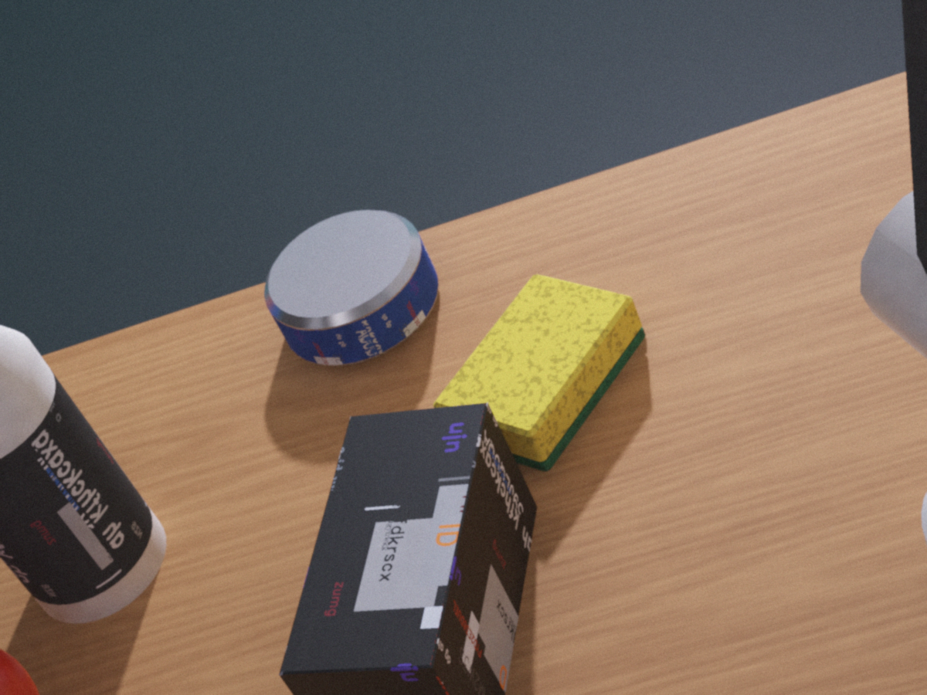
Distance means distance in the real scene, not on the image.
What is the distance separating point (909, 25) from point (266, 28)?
2213 millimetres

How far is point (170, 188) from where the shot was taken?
239.8cm

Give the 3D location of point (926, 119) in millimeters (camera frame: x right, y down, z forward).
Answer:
(135, -66, 496)

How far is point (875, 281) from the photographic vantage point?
560 mm

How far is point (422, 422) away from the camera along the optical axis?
705 mm

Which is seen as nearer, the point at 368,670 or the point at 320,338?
the point at 368,670

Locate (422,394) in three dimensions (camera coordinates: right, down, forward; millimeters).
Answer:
(-20, 23, 823)

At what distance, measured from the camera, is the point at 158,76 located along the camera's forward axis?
262.4cm

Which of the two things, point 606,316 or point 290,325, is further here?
point 290,325

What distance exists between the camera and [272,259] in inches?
86.75

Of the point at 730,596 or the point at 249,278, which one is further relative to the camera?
the point at 249,278

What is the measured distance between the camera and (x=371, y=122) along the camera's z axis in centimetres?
234.7

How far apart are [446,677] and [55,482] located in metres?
0.21

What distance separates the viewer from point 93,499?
0.76 meters

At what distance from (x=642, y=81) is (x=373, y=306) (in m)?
1.44

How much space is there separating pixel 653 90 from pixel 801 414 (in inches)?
58.96

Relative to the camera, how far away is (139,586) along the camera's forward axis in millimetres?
790
